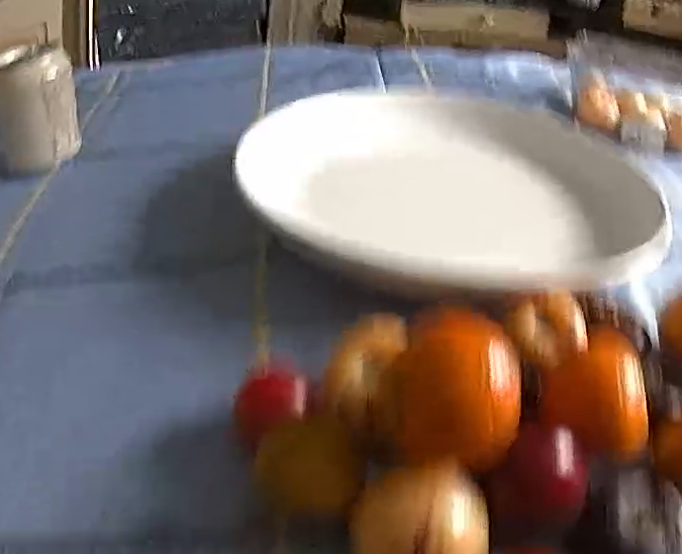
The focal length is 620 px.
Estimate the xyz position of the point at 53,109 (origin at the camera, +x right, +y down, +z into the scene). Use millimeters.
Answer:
(-209, -130, 409)

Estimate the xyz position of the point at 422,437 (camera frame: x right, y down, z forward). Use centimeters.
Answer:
(2.4, 4.6, 17.4)

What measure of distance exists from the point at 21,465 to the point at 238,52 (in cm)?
54.7

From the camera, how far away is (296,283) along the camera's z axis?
311mm

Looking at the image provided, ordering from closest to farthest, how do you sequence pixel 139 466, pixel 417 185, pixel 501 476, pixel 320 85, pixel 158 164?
pixel 501 476 → pixel 139 466 → pixel 417 185 → pixel 158 164 → pixel 320 85

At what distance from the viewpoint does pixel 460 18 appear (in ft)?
4.352

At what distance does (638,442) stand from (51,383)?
243 mm

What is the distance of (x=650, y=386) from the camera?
0.758 ft

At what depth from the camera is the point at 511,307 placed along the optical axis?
0.260 meters

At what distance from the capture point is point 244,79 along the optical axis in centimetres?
58.8

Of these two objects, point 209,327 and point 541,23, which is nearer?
point 209,327

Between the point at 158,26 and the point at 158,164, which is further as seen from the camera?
the point at 158,26

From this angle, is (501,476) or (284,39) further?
(284,39)

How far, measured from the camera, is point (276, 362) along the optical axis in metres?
0.264

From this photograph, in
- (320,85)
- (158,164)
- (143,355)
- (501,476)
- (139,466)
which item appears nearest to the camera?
(501,476)

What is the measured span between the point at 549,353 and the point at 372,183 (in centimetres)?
18.8

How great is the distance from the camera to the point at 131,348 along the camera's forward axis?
0.271 m

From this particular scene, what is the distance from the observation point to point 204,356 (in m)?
0.267

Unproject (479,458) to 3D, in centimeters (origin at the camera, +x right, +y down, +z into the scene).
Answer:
(4.1, 5.4, 17.7)

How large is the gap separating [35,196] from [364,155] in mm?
227

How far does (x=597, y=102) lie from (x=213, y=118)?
0.334 metres

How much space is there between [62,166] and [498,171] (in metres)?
0.317

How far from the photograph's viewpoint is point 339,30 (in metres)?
1.377
